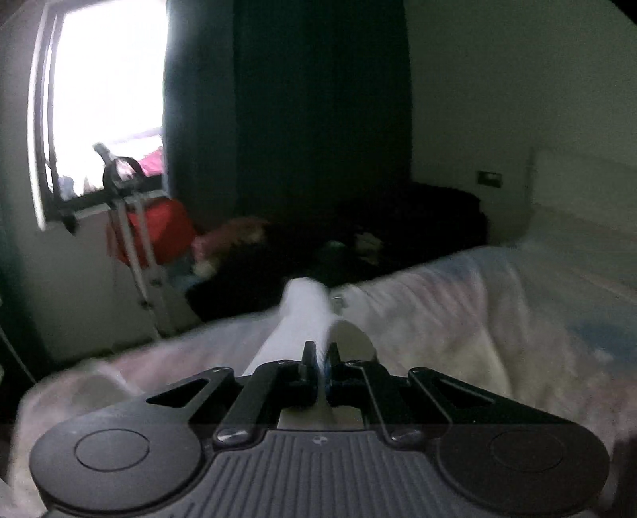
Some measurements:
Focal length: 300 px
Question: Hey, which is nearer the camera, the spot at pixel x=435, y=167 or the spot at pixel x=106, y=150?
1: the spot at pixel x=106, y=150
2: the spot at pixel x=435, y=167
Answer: 1

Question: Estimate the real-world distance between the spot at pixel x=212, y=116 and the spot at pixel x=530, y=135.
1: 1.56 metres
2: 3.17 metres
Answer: 1

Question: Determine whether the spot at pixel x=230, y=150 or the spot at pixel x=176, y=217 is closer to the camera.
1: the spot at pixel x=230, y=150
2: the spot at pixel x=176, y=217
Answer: 2

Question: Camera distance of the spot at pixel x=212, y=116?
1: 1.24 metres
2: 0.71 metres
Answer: 1

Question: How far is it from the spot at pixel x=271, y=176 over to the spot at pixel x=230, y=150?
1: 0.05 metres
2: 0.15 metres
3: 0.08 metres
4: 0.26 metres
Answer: 4

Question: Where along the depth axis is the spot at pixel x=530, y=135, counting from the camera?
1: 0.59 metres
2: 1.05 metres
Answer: 2

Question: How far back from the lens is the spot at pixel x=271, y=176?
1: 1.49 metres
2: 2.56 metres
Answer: 1

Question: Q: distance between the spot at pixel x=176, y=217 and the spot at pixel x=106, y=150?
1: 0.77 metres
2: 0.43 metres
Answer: 2

